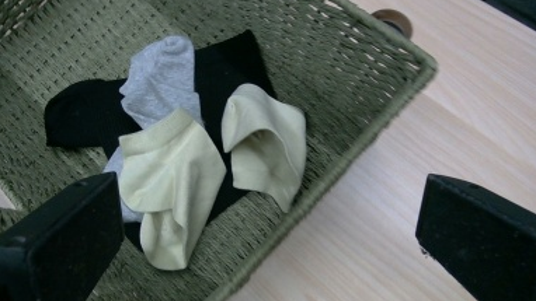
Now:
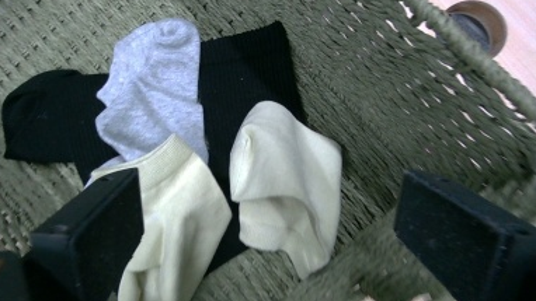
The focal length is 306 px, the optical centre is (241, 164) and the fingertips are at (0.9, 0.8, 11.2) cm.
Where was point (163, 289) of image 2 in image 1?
[175, 230]
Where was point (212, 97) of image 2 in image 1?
[205, 87]
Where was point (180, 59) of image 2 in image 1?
[180, 61]
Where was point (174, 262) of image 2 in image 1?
[183, 204]
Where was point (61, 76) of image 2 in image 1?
[89, 83]
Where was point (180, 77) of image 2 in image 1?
[180, 75]
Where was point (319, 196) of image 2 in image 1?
[289, 141]
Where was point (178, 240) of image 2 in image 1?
[186, 183]
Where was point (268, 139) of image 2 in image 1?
[247, 102]
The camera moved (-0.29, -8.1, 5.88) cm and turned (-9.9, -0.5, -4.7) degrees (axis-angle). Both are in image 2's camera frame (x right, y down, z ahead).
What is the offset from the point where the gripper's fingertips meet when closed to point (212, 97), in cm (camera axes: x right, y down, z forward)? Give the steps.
In image 1: (205, 87)
Lens distortion: small
Without the rotation = (205, 87) rotated by (9.9, 0.5, 4.7) degrees = (215, 25)
Disparity in y = 25 − 97 = -72 px
Pixels from centre = 25 − 164 = -139 px
Depth = (focal length × move down − pixels from centre × move ahead) ÷ disparity = (306 × (-8.1) − (-139) × 5.88) ÷ (-72) = (-2478.6 − (-817.32)) ÷ (-72) = -1661.28 ÷ (-72) = 23.1 cm
Right of the camera = (x − centre x) × depth ÷ focal length = (212 − 241) × 23.1 ÷ 306 = -2.2 cm
Down from the camera = (y − centre y) × depth ÷ focal length = (97 − 164) × 23.1 ÷ 306 = -5.1 cm
Offset = (right, down, depth) − fingertips = (-2.2, -5.1, 23.1) − (0.9, 0.8, 11.2) = (-3.1, -5.9, 11.9) cm
Between the fingers? no
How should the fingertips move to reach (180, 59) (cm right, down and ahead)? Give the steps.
In image 1: (180, 61)
Lens distortion: small
Without the rotation = (180, 61) rotated by (9.9, 0.5, 4.7) degrees = (190, -7)
Disparity in y = -7 − 59 = -66 px
Pixels from centre = -7 − 164 = -171 px
Depth = (focal length × move down − pixels from centre × move ahead) ÷ disparity = (306 × (-8.1) − (-171) × 5.88) ÷ (-66) = (-2478.6 − (-1005.48)) ÷ (-66) = -1473.12 ÷ (-66) = 22.3 cm
Right of the camera = (x − centre x) × depth ÷ focal length = (180 − 241) × 22.3 ÷ 306 = -4.4 cm
Down from the camera = (y − centre y) × depth ÷ focal length = (59 − 164) × 22.3 ÷ 306 = -7.7 cm
Offset = (right, down, depth) − fingertips = (-4.4, -7.7, 22.3) − (0.9, 0.8, 11.2) = (-5.3, -8.5, 11.1) cm
Between the fingers? no
